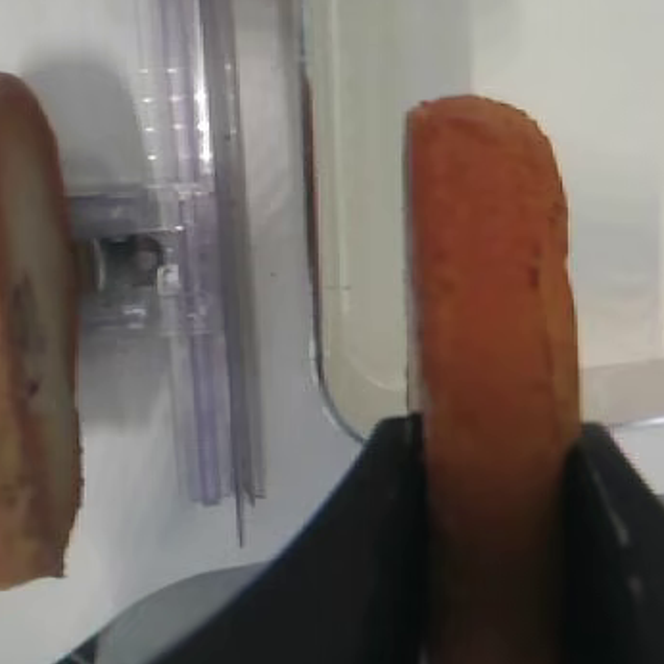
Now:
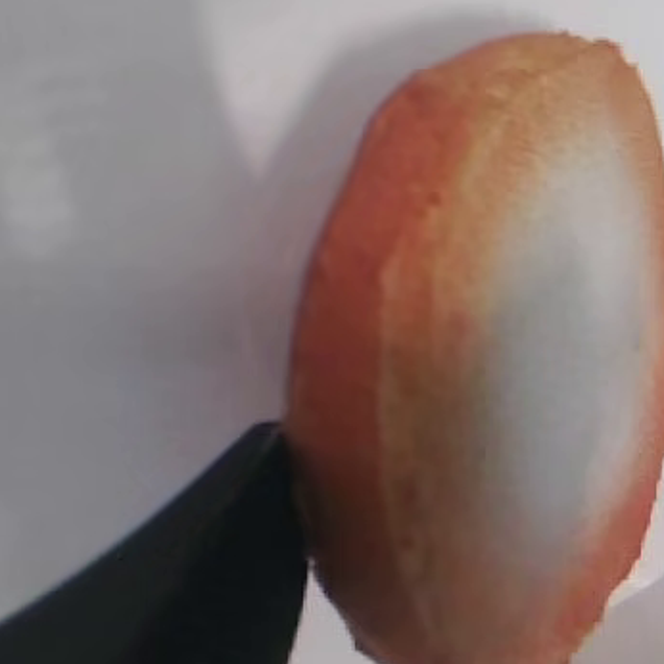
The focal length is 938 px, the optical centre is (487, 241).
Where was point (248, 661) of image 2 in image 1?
on the gripper
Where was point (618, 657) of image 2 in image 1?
out of view
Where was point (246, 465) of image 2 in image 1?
on the gripper
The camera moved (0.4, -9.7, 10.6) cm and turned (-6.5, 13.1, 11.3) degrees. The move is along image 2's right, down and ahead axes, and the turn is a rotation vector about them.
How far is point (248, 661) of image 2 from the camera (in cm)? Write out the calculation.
Same point in image 1: it moves with the camera, so can't triangulate
Depth by eye ≈ 9.5 cm
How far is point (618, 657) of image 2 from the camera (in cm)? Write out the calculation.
Same point in image 1: out of view, so can't triangulate
Depth by eye ≈ 19.9 cm
